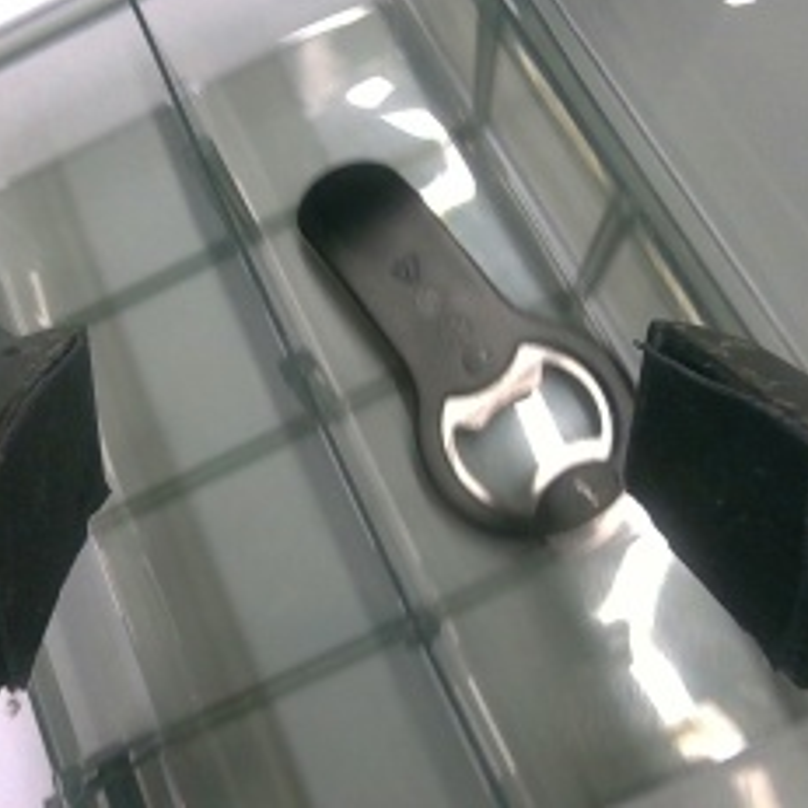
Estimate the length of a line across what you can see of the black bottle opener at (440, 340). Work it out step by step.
Physical size ≈ 9.7 cm
Edges: (302, 202), (606, 506)
Size in pixels = √((606 − 302)² + (506 − 202)²) = 430 px
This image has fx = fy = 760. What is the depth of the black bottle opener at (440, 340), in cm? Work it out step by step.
Depth = focal length × physical size ÷ size in pixels = 760 × 9.7 ÷ 430 = 17.1 cm
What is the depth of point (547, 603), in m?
0.16
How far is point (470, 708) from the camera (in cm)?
15.4
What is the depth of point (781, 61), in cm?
17.8
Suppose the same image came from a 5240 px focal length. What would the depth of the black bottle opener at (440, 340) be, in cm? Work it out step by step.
Depth = focal length × physical size ÷ size in pixels = 5240 × 9.7 ÷ 430 = 118.2 cm
